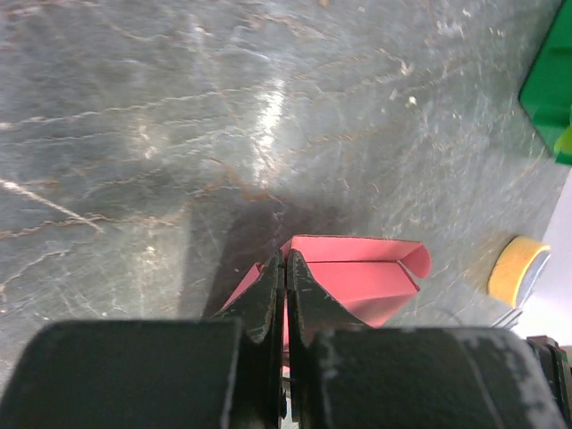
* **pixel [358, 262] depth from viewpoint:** 20.9cm
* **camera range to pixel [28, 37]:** 11.1cm
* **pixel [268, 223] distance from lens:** 20.1cm
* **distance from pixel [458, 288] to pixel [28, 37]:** 46.0cm
